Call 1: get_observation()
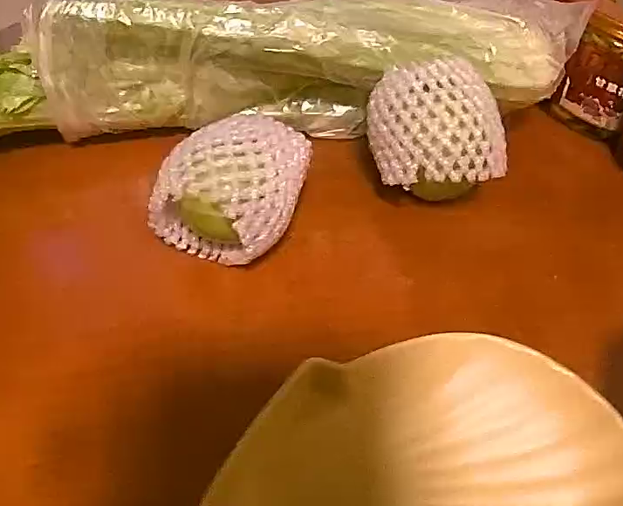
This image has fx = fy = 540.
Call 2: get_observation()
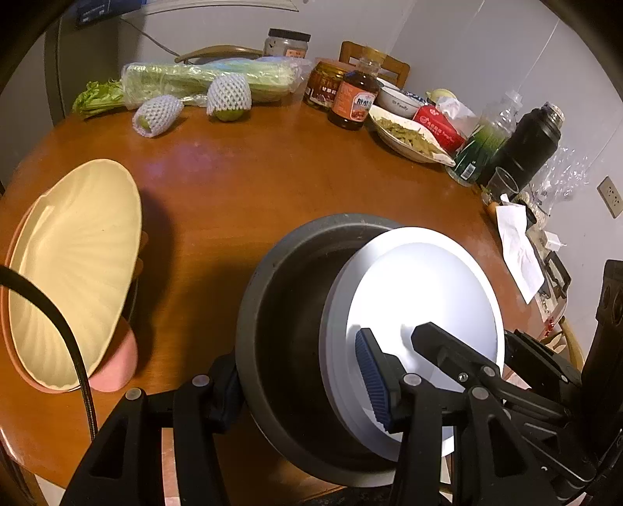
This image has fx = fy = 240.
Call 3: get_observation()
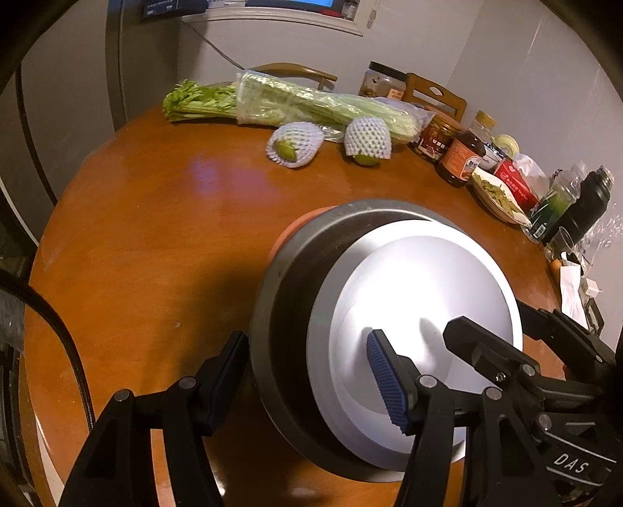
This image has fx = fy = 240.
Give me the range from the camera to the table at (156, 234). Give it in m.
0.175 meters.
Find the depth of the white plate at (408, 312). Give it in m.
0.127 meters.
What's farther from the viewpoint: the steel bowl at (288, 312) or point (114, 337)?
Point (114, 337).
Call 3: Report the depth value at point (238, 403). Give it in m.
0.126 meters.
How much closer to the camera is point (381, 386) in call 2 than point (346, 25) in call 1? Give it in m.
0.168 meters.
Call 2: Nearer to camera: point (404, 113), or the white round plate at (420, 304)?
The white round plate at (420, 304).
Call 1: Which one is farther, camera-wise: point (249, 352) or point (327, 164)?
Point (327, 164).
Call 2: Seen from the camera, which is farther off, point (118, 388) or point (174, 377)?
Point (174, 377).
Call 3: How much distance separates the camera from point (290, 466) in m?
0.110 meters.
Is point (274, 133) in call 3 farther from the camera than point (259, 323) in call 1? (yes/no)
Yes.
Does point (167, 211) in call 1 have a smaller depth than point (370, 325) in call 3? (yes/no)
No.
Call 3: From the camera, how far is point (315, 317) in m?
0.082 meters.
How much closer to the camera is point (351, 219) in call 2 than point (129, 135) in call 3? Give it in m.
0.130 meters.
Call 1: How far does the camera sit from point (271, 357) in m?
0.183 meters.
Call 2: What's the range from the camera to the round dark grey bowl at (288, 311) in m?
0.115 meters.
